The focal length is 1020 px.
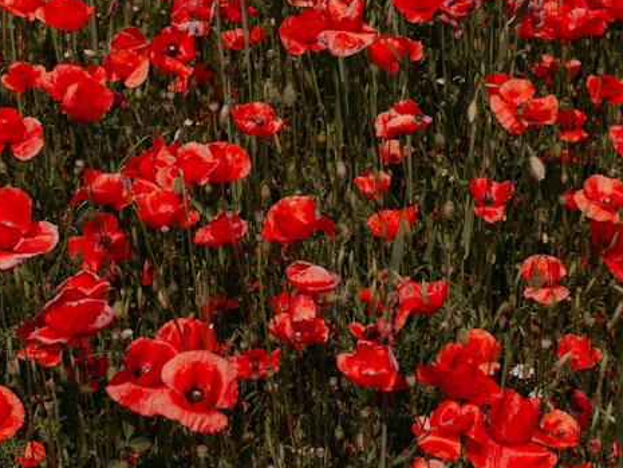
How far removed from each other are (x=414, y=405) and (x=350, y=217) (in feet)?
2.19

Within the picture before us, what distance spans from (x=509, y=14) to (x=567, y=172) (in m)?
0.58

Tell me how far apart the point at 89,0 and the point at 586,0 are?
1.54m

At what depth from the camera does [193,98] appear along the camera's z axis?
327cm

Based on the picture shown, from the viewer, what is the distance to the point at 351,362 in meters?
1.91

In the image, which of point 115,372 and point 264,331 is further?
point 264,331

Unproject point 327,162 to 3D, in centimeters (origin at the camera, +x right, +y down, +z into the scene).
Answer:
(5, -21, 309)

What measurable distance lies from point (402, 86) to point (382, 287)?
112cm

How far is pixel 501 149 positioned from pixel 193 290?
1.14 metres

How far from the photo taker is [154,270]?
258cm

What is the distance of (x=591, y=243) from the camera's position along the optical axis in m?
2.80

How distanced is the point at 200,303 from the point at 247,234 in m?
0.51

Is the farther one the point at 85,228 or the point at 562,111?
the point at 562,111

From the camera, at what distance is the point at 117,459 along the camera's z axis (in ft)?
7.10

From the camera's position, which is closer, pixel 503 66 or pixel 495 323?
pixel 495 323

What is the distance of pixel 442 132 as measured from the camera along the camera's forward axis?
3189 millimetres

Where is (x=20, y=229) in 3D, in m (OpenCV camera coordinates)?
(-0.62, -0.01, 2.13)

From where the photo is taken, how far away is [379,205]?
2.71m

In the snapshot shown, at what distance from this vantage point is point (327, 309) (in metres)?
2.33

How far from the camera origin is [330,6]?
2.87 metres

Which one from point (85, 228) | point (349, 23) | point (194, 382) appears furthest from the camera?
point (349, 23)

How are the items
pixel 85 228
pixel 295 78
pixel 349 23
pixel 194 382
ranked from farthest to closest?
pixel 295 78, pixel 349 23, pixel 85 228, pixel 194 382

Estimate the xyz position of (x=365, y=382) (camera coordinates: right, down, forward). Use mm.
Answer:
(96, 271, 1879)
